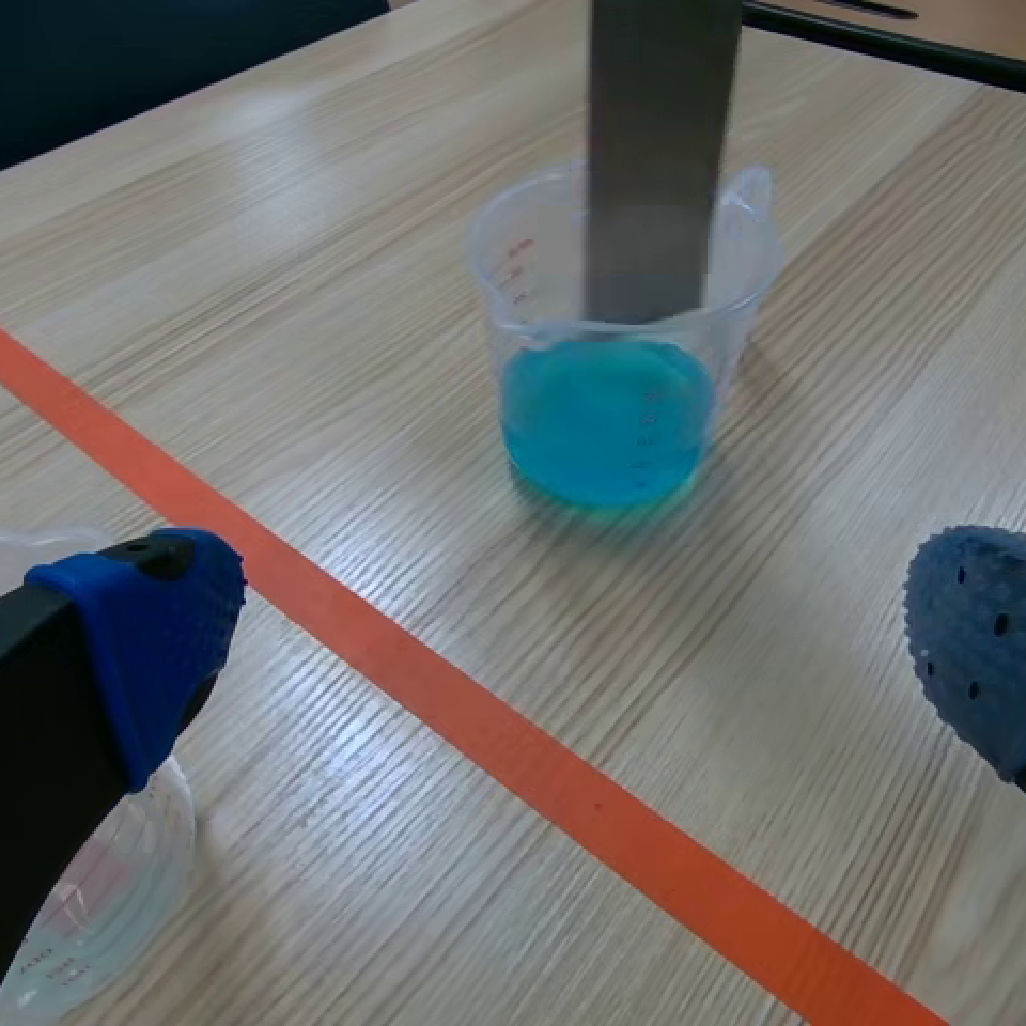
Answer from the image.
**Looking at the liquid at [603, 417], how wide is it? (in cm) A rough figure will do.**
Around 7 centimetres.

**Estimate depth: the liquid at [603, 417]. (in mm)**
Around 259 millimetres.

